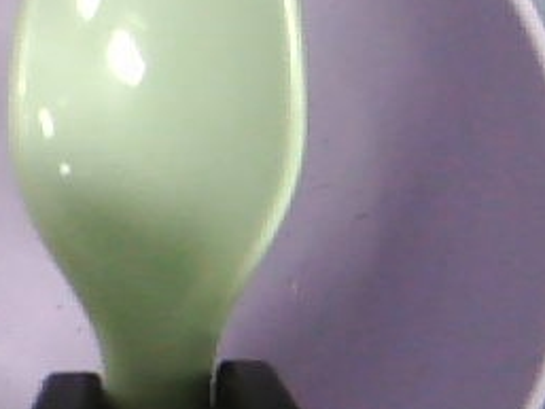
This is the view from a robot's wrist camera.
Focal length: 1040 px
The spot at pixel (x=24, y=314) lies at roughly twenty centimetres from the camera.
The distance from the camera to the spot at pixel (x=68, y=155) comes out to twelve centimetres.
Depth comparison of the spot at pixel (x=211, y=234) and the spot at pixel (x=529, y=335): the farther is the spot at pixel (x=529, y=335).
